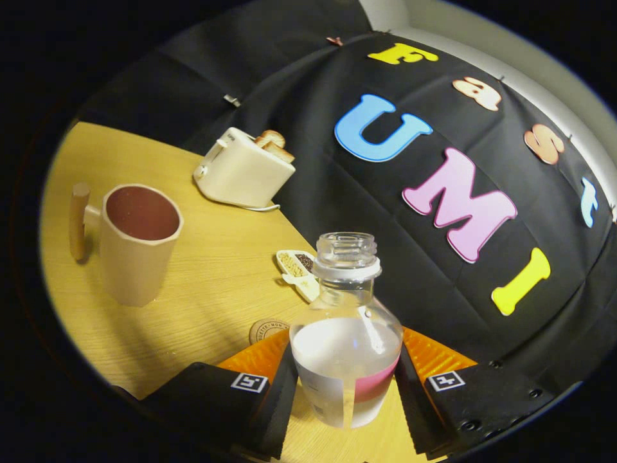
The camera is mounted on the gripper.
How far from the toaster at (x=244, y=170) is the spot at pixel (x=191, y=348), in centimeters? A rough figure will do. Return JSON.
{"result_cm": 37}
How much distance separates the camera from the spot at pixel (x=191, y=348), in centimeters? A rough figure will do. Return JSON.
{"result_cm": 15}
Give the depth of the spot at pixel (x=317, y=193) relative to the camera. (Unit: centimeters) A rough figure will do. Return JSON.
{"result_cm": 72}
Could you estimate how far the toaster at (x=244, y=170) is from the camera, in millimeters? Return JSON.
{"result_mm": 402}
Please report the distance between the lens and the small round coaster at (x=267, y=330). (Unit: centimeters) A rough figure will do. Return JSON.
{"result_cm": 23}
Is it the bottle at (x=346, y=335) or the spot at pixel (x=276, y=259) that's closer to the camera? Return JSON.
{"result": "bottle at (x=346, y=335)"}
